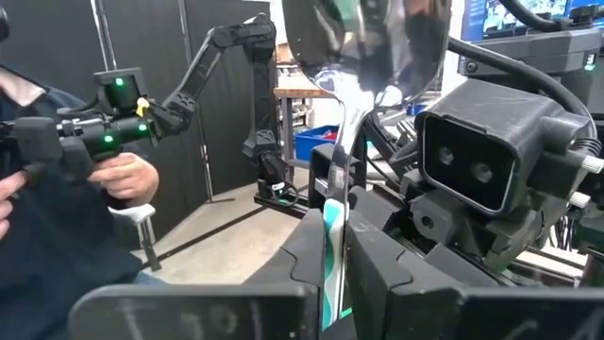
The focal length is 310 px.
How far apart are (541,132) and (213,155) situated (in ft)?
8.31

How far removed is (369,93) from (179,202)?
2.39 meters

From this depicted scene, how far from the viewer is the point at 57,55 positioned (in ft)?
4.49

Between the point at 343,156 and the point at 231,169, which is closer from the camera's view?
the point at 343,156

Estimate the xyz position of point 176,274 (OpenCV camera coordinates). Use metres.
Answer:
(-0.738, 0.584, 1.746)

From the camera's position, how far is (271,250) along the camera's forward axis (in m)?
1.95

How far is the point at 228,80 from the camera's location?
8.075 feet

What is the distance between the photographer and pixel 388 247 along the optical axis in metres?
0.07

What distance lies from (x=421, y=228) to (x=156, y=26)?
206.4cm

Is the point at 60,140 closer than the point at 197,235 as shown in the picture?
Yes

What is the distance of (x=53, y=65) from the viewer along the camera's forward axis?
4.456ft

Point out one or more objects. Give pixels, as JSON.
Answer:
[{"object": "spoon", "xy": [352, 112]}]

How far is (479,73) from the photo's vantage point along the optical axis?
172 mm

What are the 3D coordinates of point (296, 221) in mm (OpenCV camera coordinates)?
(-65, 367, 2301)

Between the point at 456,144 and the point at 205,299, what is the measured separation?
0.428 feet

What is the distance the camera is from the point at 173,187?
221.5cm

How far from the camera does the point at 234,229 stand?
2.22 meters

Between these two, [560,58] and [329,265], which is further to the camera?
[560,58]
